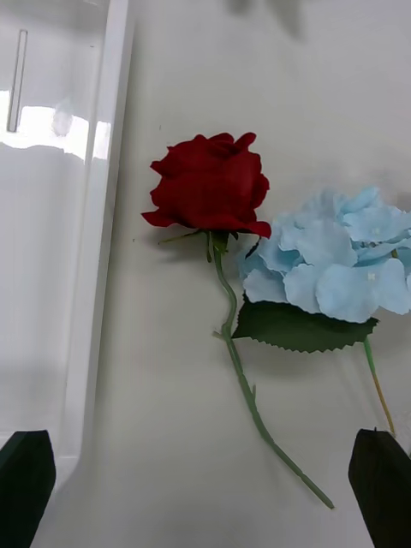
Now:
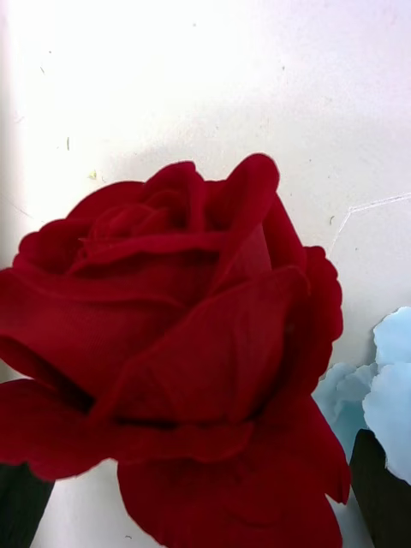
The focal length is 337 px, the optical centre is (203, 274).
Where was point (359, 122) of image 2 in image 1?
[276, 143]
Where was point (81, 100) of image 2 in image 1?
[169, 111]
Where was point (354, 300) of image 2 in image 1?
[272, 212]
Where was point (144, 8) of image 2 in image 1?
[199, 83]
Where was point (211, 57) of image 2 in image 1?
[223, 107]
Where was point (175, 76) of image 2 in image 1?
[209, 110]
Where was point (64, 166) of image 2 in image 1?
[158, 135]
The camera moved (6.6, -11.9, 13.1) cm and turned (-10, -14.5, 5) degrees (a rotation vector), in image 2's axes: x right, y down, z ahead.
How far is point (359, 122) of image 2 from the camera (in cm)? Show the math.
In image 1: (276, 143)
Lens distortion: small
With the camera's turn undone = (276, 143) rotated by (10, 14.5, -5) degrees = (368, 41)
Disparity in y = 41 - 122 = -81 px
Pixels from centre = 41 - 274 = -233 px
Depth = (focal length × move down - pixels from centre × move ahead) / disparity = (337 × (-11.9) - (-233) × 13.1) / (-81) = (-4010.3 - (-3052.3)) / (-81) = -958 / (-81) = 11.8 cm
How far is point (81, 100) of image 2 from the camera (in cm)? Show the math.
In image 1: (169, 111)
Lens distortion: small
With the camera's turn undone = (169, 111) rotated by (10, 14.5, -5) degrees = (237, 31)
Disparity in x = 237 - 81 = 156 px
Pixels from centre = 237 - 203 = 34 px
Depth = (focal length × move right - pixels from centre × move ahead) / disparity = (337 × 6.6 - 34 × 13.1) / 156 = (2224.2 - 445.4) / 156 = 1778.8 / 156 = 11.4 cm
